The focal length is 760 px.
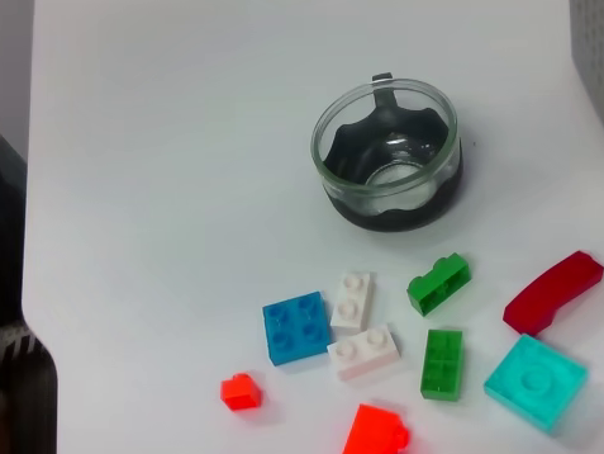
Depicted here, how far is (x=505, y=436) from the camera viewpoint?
33.2cm

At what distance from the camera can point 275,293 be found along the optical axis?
1.350ft

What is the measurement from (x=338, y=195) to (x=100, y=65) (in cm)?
27.3

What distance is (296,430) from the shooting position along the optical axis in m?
0.362

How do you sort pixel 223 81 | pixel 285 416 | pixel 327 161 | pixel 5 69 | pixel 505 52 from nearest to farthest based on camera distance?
pixel 285 416 → pixel 327 161 → pixel 505 52 → pixel 223 81 → pixel 5 69

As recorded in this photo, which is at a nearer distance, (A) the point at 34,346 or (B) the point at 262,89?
(B) the point at 262,89

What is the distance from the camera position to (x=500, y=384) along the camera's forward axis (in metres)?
0.334

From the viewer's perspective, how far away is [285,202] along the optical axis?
17.59 inches

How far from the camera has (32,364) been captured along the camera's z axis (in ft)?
4.211

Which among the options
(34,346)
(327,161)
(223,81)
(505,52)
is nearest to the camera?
(327,161)

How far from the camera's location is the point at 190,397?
0.390 m

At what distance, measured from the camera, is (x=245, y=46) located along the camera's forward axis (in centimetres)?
54.0

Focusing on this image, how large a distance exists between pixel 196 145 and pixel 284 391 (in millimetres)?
190

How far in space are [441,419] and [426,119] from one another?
159 mm

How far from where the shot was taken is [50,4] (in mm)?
646

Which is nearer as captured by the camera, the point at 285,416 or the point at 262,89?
the point at 285,416

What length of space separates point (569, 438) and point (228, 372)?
165 millimetres

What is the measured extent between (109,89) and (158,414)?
0.265 metres

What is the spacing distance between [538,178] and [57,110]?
34.5 centimetres

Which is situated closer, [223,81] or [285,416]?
[285,416]

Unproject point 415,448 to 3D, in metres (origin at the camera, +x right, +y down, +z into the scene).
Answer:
(0.051, 0.098, 0.341)

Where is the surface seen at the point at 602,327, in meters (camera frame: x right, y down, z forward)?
(0.134, 0.045, 0.347)

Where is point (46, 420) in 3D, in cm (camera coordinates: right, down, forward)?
(-40.9, 30.9, 122.6)
